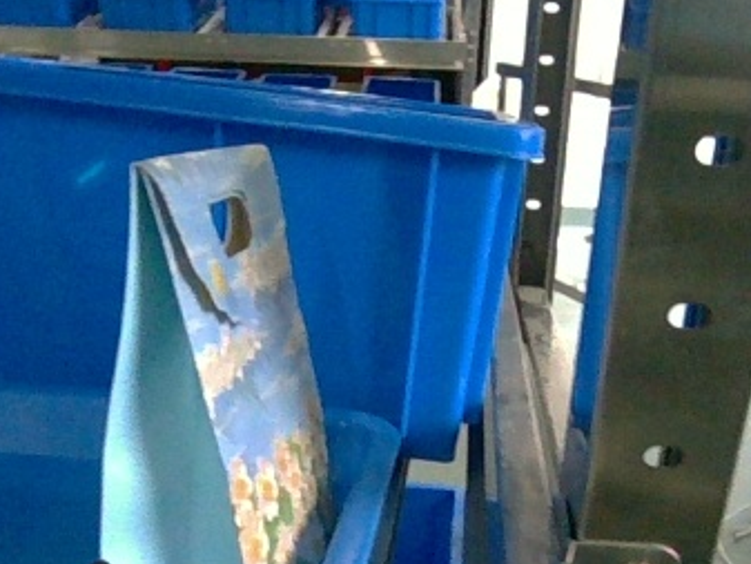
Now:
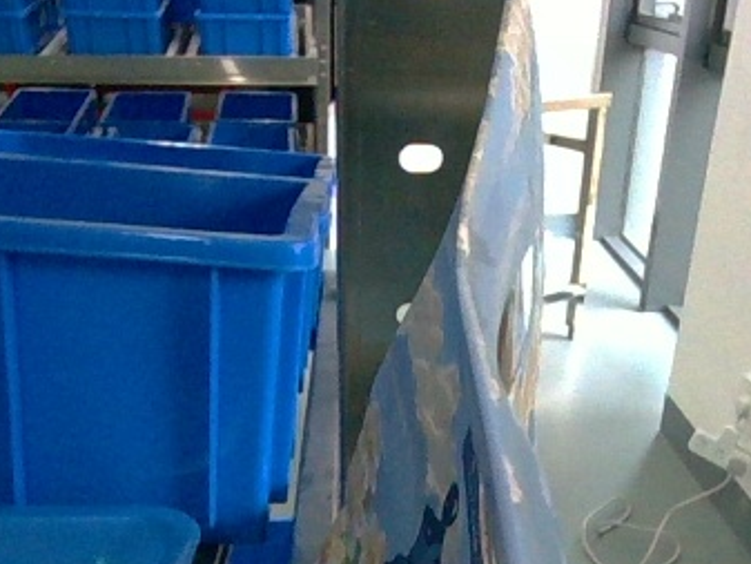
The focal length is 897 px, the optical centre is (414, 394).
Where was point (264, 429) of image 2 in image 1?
[468, 334]
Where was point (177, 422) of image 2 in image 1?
[379, 319]
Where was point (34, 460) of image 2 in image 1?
hidden
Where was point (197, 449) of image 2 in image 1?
[397, 350]
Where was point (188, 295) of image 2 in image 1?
[403, 181]
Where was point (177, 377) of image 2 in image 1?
[384, 271]
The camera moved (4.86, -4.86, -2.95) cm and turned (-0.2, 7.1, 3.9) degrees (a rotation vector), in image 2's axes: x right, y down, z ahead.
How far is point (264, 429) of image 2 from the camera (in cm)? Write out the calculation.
Match in image 1: (468, 334)
Lens distortion: small
With the camera's turn undone = (468, 334) rotated by (0.2, -7.1, -3.9) degrees = (352, 331)
Parallax in y = 331 - 429 = -98 px
Pixels from centre = 331 - 394 = -63 px
Depth = (focal length * move down - pixels from centre * move ahead) / parallax = (897 * (-4.86) - (-63) * (-2.95)) / (-98) = (-4359.42 - 185.85) / (-98) = -4545.27 / (-98) = 46.4 cm
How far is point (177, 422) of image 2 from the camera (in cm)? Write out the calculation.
Match in image 1: (379, 319)
Lens distortion: small
With the camera's turn undone = (379, 319) rotated by (0.2, -7.1, -3.9) degrees = (261, 321)
Parallax in y = 321 - 422 = -101 px
Pixels from centre = 321 - 394 = -73 px
Depth = (focal length * move down - pixels from centre * move ahead) / parallax = (897 * (-4.86) - (-73) * (-2.95)) / (-101) = (-4359.42 - 215.35) / (-101) = -4574.77 / (-101) = 45.3 cm
